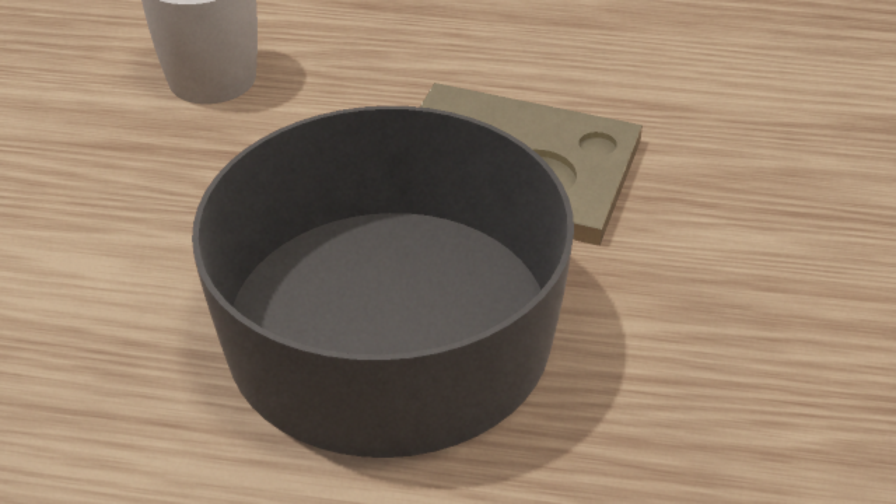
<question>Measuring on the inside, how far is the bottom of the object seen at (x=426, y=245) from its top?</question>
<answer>Approx. 5.0 centimetres</answer>
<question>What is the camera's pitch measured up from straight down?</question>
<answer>Approx. 47 deg</answer>
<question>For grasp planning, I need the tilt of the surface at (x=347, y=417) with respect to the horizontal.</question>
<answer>Approx. 85 deg</answer>
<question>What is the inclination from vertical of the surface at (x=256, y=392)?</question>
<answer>Approx. 6 deg</answer>
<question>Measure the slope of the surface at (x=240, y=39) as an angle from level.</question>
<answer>Approx. 86 deg</answer>
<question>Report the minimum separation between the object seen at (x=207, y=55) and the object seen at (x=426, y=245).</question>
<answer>Approx. 9.5 centimetres</answer>
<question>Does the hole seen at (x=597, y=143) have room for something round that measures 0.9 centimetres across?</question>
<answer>Yep</answer>
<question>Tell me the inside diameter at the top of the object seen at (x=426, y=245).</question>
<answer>Approx. 12.9 centimetres</answer>
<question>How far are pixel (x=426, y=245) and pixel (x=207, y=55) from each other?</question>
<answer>Approx. 14.2 centimetres</answer>
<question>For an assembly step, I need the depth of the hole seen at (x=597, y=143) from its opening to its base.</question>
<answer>Approx. 0.3 centimetres</answer>
